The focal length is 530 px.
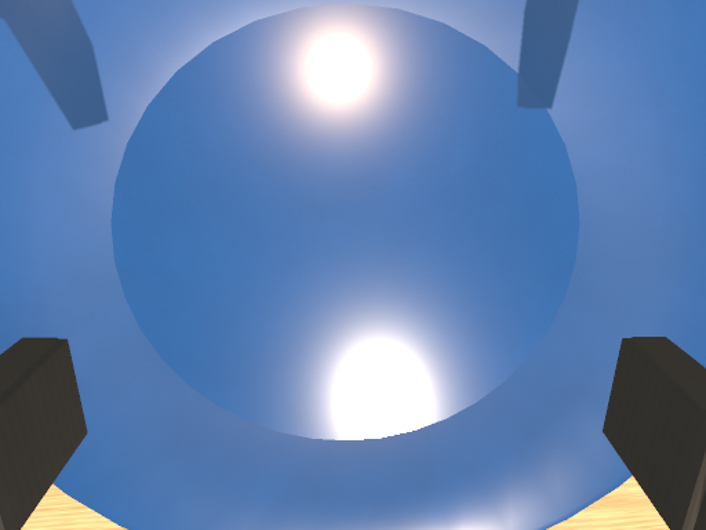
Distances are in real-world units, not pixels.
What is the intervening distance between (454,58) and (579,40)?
3.2 centimetres

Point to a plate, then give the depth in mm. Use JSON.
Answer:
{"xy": [350, 247], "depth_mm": 166}

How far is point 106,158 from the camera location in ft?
0.497

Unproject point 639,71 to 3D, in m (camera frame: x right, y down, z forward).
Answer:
(0.076, -0.051, 0.140)

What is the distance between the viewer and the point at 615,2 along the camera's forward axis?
132mm

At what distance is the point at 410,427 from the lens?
19.6 centimetres

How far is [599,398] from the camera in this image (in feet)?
0.600

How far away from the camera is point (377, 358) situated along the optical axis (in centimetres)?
18.3

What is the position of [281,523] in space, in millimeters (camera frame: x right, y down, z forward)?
(-27, 98, 200)

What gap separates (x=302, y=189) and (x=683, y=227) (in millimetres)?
114

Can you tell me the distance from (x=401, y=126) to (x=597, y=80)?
0.054 metres

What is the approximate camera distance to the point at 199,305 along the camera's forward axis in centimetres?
17.3

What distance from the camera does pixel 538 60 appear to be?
14.4 cm

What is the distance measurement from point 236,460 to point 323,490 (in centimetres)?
3.5

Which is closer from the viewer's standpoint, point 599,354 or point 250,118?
point 250,118

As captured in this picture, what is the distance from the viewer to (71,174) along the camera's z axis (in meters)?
0.151

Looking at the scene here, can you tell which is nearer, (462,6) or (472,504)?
(462,6)

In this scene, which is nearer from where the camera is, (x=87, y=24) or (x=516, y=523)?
(x=87, y=24)
